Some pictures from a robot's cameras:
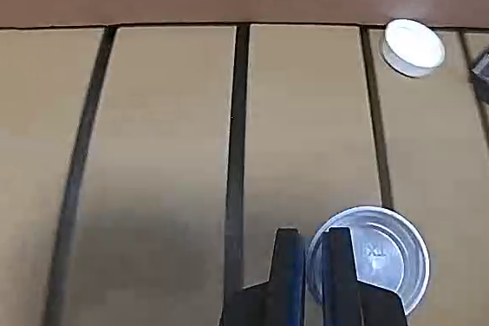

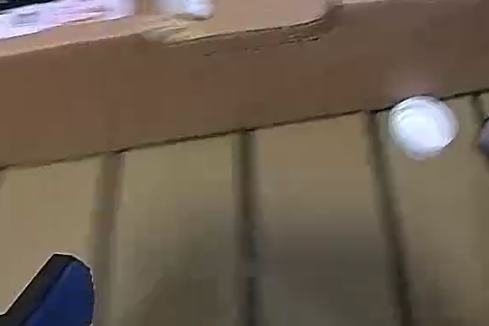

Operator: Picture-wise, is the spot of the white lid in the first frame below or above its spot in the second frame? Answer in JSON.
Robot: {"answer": "above"}
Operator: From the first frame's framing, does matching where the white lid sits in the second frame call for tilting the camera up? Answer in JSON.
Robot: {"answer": "yes"}
